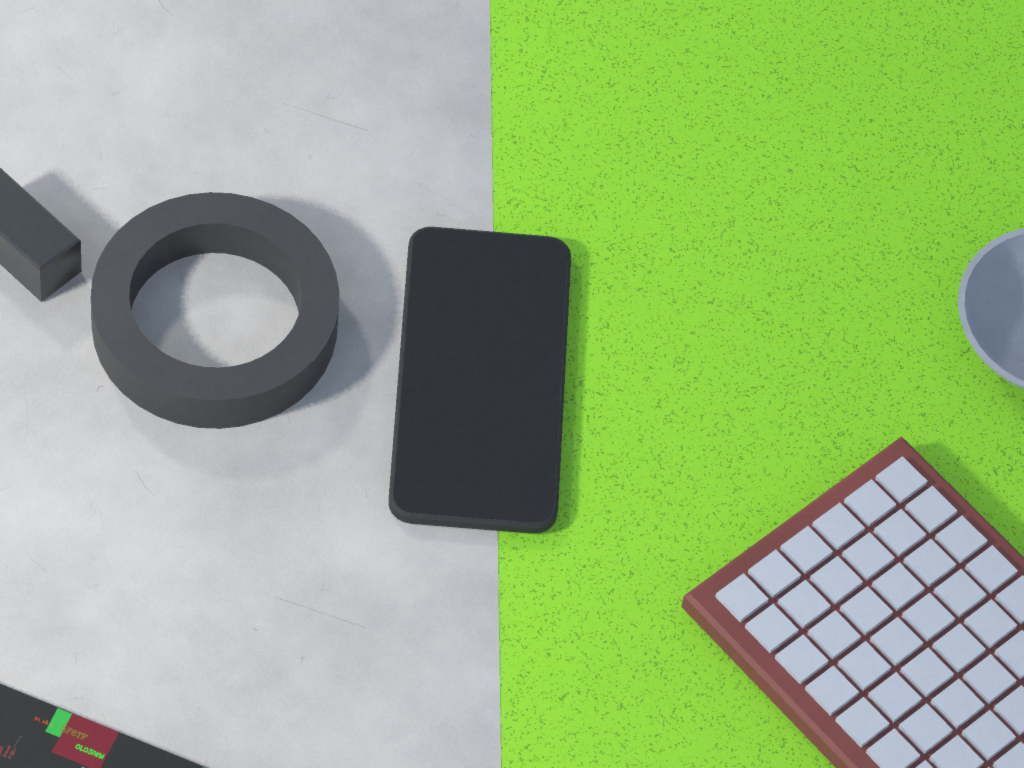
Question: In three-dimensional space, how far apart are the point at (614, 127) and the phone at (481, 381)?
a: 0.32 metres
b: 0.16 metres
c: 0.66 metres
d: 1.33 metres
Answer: b

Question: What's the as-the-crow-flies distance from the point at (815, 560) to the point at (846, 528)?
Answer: 0.02 metres

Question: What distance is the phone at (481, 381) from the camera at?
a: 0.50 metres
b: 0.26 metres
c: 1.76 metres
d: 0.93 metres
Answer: c

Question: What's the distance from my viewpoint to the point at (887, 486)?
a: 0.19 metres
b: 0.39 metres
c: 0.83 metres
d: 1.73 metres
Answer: d

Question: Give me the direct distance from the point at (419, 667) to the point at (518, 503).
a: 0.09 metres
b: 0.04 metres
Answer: a

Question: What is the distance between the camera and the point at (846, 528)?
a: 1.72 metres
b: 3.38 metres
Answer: a

